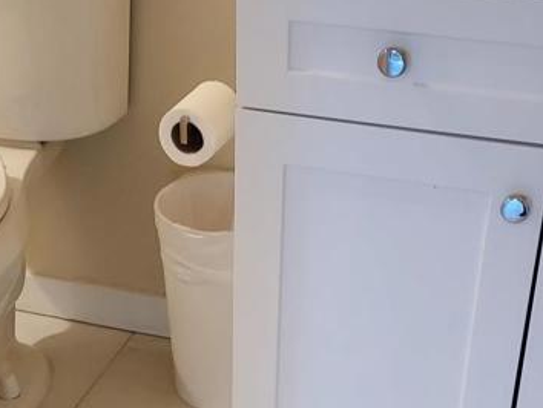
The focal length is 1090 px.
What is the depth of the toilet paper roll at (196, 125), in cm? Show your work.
Endpoints: (198, 84), (197, 168)
Actual size ≈ 10.8 cm
Size in pixels = √((198 − 197)² + (168 − 84)²) = 84 px
Depth = focal length × actual size / size in pixels = 1090 × 10.8 / 84 = 140.1 cm
